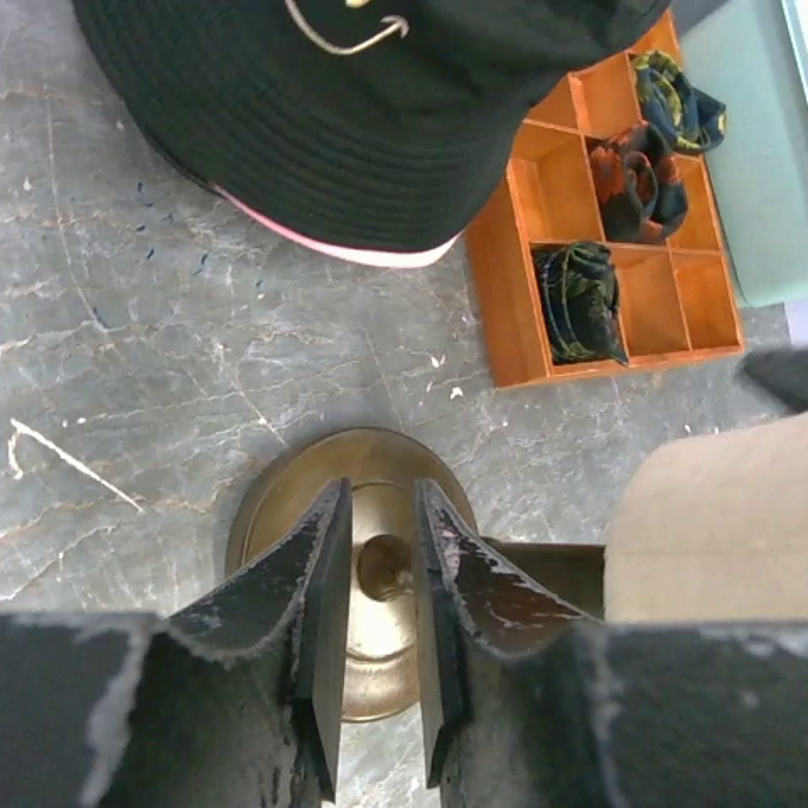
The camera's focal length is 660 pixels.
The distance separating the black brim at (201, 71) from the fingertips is 185 mm.
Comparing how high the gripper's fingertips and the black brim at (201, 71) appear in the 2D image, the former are lower.
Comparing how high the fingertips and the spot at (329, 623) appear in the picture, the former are higher.
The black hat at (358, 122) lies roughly 165 mm from the fingertips.
